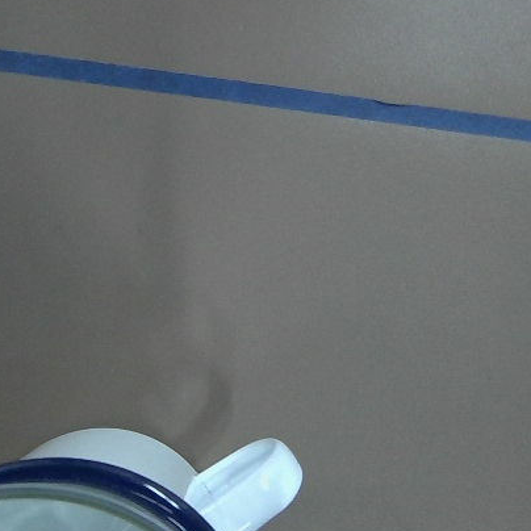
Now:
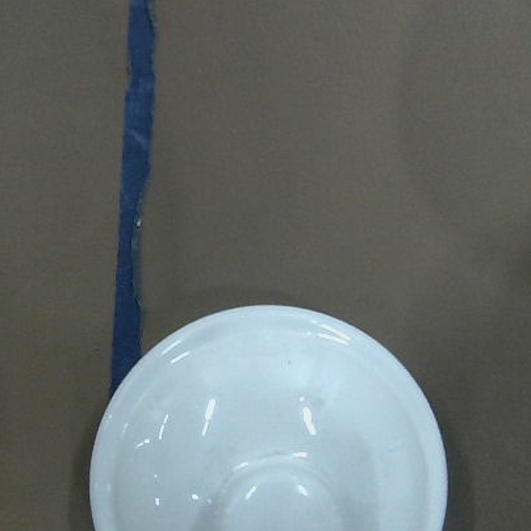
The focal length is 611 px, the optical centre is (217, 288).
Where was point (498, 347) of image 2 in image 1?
out of view
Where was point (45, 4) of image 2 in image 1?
out of view
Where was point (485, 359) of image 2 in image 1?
out of view
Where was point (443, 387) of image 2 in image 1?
out of view
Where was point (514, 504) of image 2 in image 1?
out of view
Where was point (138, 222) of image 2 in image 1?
out of view
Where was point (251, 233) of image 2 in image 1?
out of view
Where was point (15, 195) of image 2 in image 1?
out of view
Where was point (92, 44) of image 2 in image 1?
out of view
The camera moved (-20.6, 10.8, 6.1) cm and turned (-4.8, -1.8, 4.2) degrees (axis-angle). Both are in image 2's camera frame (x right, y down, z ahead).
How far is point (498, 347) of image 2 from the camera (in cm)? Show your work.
Same point in image 1: out of view, so can't triangulate
Depth ≈ 19.7 cm
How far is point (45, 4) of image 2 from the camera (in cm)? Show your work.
Same point in image 1: out of view, so can't triangulate
Depth ≈ 19.6 cm
